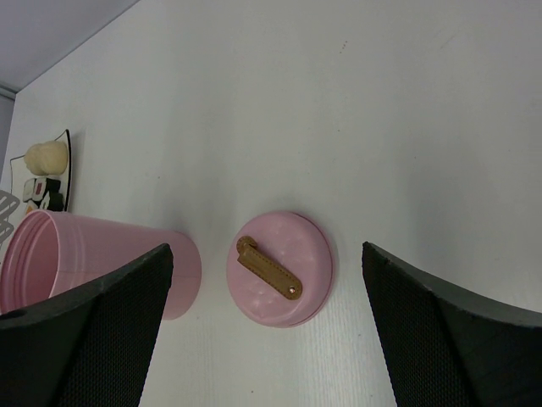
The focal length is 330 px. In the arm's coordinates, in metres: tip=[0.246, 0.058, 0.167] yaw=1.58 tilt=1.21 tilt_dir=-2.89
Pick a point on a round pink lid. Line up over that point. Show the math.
Round pink lid: at (289, 239)
Where the gripper would land: (365, 270)
Error right in the image ≈ -0.058 m
Error up in the image ≈ 0.029 m
Image right, in the arm's axes = (cos(yaw), sin(yaw)) = (cos(1.58), sin(1.58)) = (-0.009, 1.000)
Image up, in the arm's axes = (-sin(yaw), cos(yaw)) = (-1.000, -0.009)
Move = error right * image right + error up * image up = -0.058 * (-0.009, 1.000) + 0.029 * (-1.000, -0.009) = (-0.028, -0.058) m
Goal = tip + move = (0.246, 0.058) + (-0.028, -0.058) = (0.218, 0.000) m
Length of the move = sqrt((-0.028)^2 + (-0.058)^2) = 0.064 m
Lined up before the move (within 0.02 m)? 0.064 >= 0.02, so no
